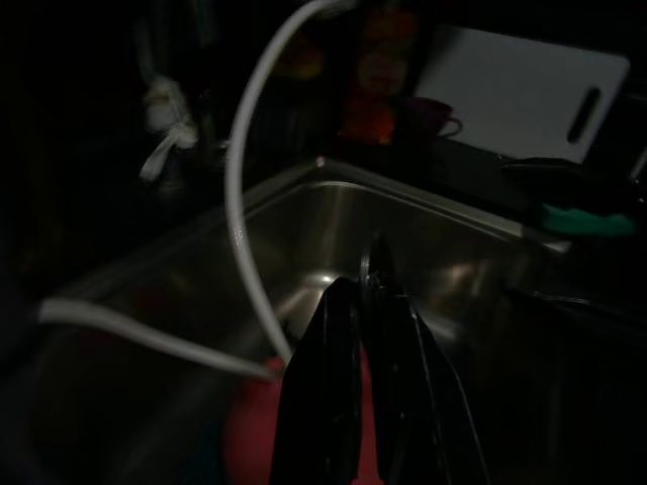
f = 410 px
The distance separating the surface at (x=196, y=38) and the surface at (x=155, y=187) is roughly 17cm.
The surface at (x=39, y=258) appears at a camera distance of 31cm.
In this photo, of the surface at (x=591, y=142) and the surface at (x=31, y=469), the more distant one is the surface at (x=591, y=142).
